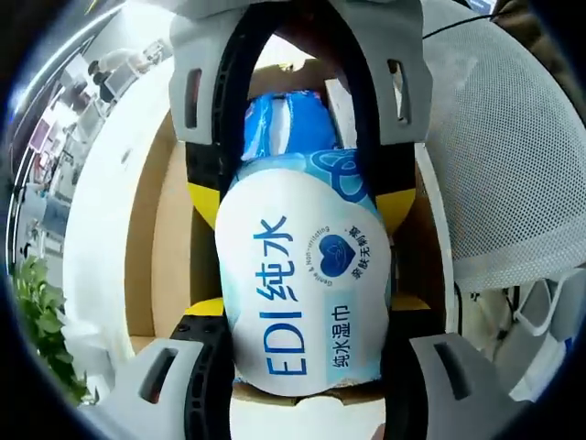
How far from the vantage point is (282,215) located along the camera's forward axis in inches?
2.96

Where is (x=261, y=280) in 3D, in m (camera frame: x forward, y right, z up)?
(0.071, -0.015, -0.026)

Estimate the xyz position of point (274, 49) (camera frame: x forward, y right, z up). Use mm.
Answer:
(333, -63, 382)

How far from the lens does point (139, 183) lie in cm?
19.1

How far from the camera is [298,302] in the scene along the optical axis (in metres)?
0.069

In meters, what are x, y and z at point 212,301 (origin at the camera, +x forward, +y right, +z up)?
(0.088, -0.047, -0.047)

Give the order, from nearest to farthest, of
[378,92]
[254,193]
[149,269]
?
[378,92], [254,193], [149,269]

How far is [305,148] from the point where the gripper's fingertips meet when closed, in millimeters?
110

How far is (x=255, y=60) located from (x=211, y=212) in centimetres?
8.0

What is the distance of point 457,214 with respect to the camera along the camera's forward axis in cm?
17.7

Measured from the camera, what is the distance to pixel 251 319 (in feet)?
0.224

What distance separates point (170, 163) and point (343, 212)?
260 millimetres

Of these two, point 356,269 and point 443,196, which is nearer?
point 356,269

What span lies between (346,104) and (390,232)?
131mm

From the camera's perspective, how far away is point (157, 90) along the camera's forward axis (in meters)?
0.398

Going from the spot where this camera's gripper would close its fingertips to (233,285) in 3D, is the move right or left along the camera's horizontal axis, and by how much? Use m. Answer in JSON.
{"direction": "left", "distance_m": 0.026}

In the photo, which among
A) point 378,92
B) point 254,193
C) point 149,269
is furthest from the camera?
point 149,269

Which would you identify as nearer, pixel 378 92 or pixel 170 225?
pixel 378 92

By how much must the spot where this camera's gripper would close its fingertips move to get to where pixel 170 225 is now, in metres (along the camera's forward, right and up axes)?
(0.063, -0.148, 0.036)

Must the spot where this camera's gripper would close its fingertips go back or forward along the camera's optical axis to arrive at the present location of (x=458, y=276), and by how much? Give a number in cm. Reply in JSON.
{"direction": "forward", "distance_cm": 3.5}

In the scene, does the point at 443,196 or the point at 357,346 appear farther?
the point at 443,196

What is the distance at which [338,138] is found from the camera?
0.538 feet

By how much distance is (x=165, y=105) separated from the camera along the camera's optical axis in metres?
0.336

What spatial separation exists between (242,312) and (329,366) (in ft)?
0.140

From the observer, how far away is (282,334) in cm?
6.6

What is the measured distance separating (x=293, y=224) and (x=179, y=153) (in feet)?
0.803

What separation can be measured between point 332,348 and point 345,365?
0.011 m
